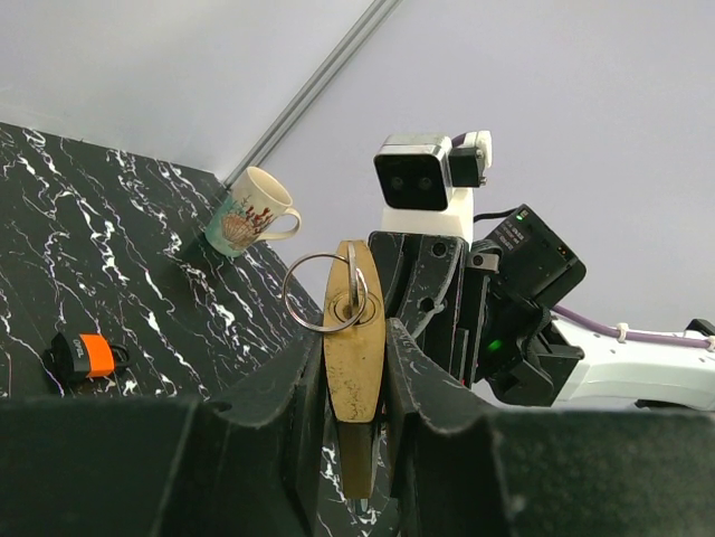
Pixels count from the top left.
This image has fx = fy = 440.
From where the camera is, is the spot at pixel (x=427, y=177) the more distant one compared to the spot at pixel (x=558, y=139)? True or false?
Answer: false
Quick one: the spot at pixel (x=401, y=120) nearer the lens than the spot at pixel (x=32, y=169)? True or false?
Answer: false
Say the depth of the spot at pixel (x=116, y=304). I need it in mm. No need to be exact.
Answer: approx. 495 mm
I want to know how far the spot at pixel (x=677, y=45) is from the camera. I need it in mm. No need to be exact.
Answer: approx. 691 mm
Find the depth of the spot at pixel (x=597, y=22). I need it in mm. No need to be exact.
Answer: approx. 732 mm
